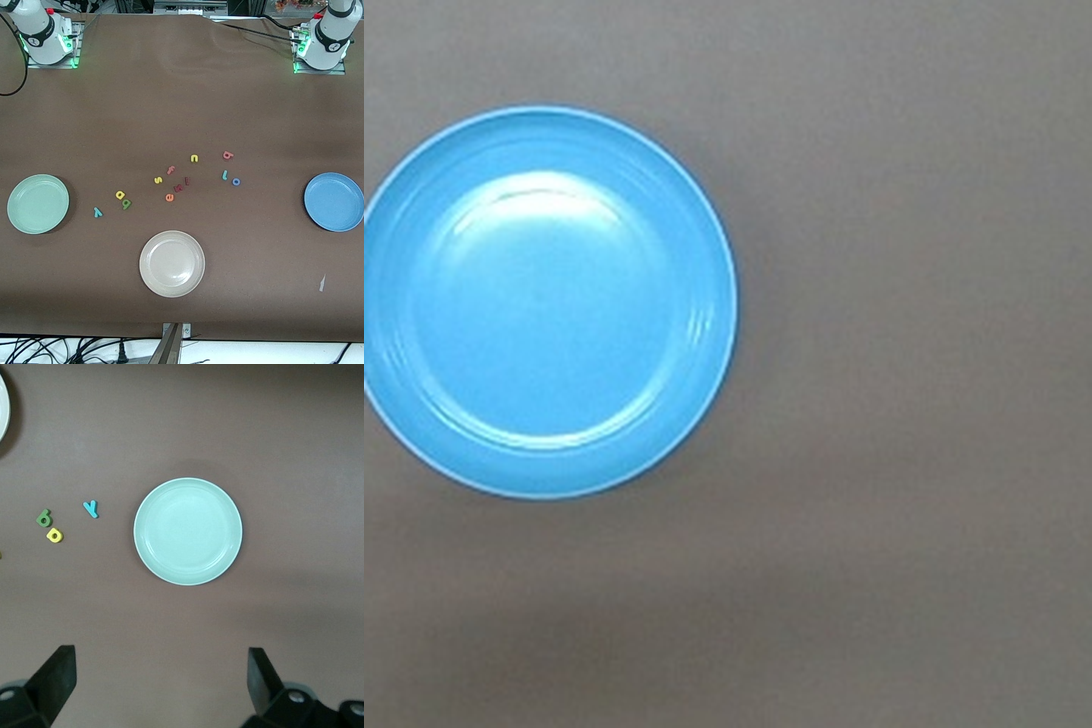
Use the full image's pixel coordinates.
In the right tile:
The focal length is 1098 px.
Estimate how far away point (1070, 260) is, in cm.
57.7
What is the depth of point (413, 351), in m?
0.567
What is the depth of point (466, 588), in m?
0.592
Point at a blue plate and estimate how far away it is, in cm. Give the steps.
Pixel: (543, 297)
Edges: (539, 108), (539, 497)
Span in pixels = 497 - 108 = 389 px
Physical span ≈ 19.7 cm
Distance = focal length · physical span / span in pixels = 1098 · 19.7 / 389 = 55.6 cm
